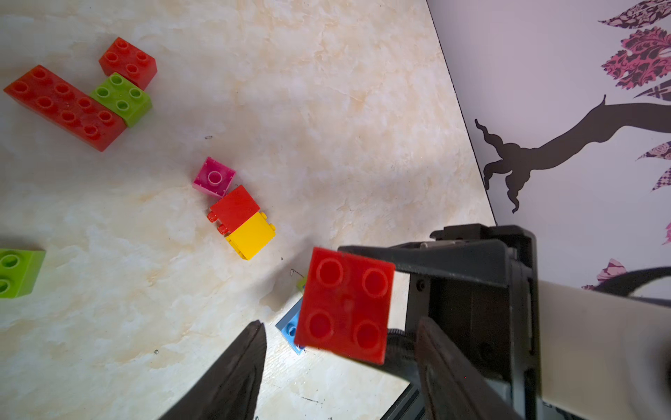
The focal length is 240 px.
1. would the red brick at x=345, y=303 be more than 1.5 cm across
yes
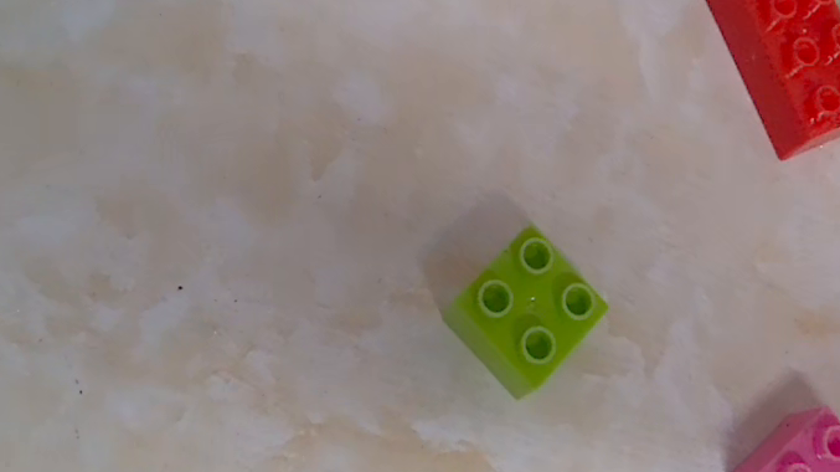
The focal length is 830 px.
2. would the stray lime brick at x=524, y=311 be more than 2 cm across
yes
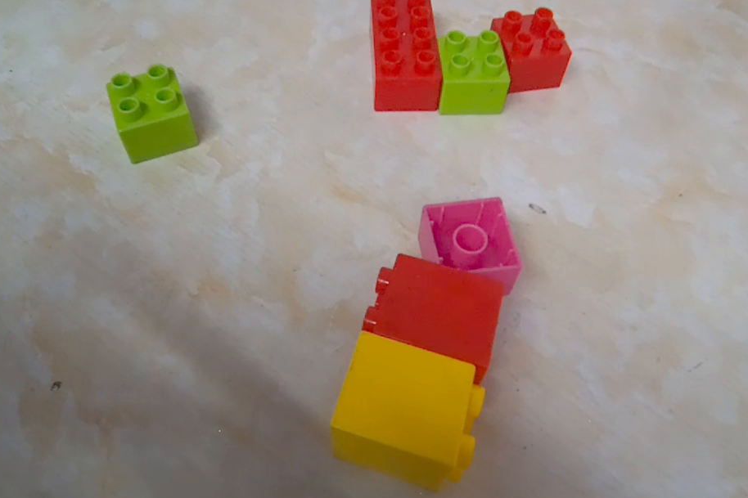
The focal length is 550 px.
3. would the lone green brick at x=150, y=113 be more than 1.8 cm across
yes
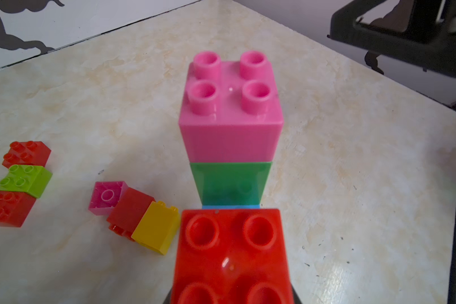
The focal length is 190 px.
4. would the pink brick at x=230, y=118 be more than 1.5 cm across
yes
